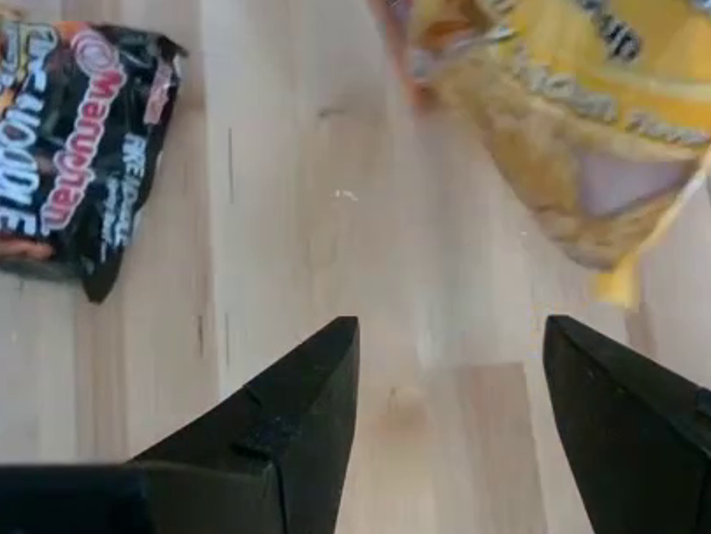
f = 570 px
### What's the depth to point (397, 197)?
25.7 centimeters

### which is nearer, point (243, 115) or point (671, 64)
point (671, 64)

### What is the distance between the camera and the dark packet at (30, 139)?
26.4 centimeters

